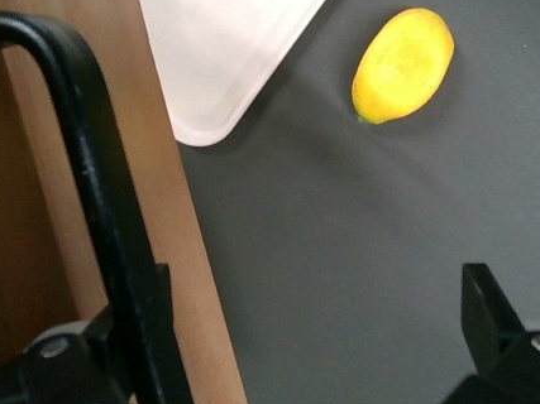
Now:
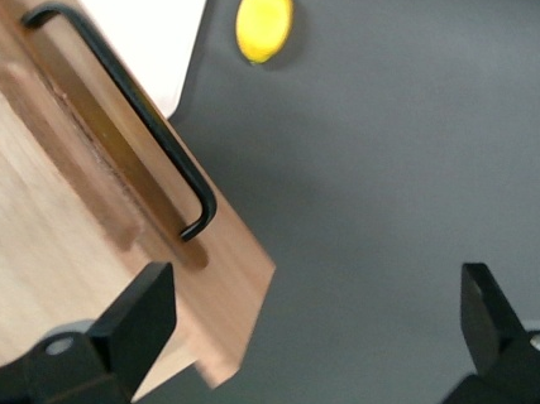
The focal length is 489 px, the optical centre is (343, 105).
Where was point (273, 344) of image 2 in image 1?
out of view
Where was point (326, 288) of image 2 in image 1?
out of view
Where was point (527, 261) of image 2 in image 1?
out of view
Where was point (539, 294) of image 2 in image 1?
out of view
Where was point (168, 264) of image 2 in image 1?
on the gripper
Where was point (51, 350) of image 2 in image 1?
on the gripper
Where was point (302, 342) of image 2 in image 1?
out of view
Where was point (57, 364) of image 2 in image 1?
on the gripper
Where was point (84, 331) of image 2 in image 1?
on the gripper
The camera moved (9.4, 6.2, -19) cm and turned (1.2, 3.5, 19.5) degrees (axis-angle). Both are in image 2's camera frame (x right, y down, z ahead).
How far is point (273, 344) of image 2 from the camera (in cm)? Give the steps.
In image 1: out of view, so can't triangulate
Depth ≈ 59.4 cm
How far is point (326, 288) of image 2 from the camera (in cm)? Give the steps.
In image 1: out of view, so can't triangulate
Depth ≈ 58.4 cm
